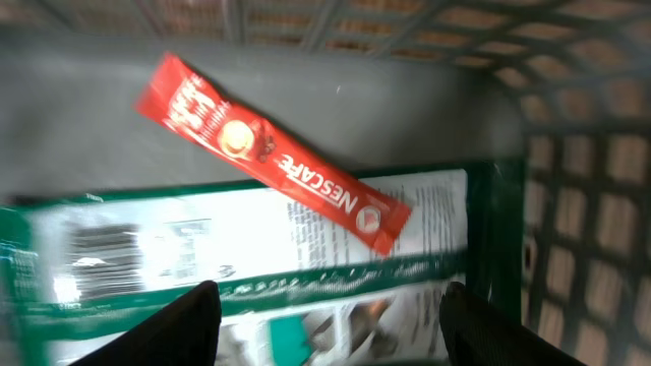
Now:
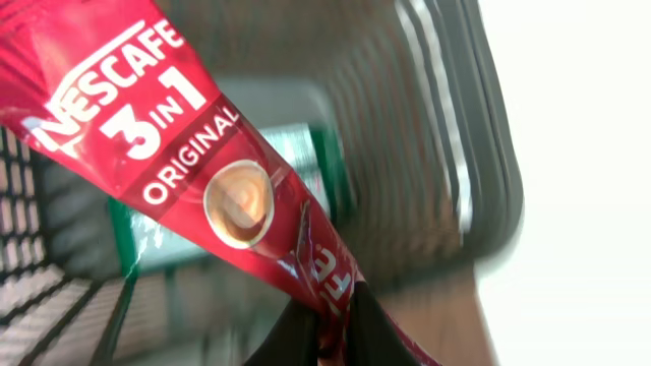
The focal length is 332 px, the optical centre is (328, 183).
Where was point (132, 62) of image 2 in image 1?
moved
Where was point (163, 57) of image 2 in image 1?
moved
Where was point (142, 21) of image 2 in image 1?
moved
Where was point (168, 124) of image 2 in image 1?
moved
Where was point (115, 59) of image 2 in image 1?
moved
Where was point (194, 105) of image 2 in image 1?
moved
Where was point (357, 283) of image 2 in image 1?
on the gripper
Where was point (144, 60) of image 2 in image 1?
moved
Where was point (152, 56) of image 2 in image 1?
moved
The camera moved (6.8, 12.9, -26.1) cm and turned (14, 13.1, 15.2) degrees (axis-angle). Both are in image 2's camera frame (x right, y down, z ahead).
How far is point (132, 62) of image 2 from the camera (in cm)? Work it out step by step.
Same point in image 1: it moved, so can't triangulate
Depth ≈ 6.6 cm
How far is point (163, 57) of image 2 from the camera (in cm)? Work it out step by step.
Same point in image 1: it moved, so can't triangulate
Depth ≈ 6.8 cm
